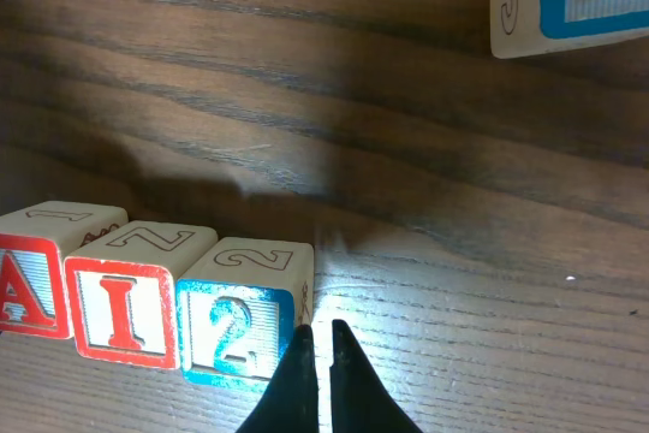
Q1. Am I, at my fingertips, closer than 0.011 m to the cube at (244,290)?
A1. No.

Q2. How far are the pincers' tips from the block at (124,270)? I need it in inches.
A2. I estimate 1.9 in.

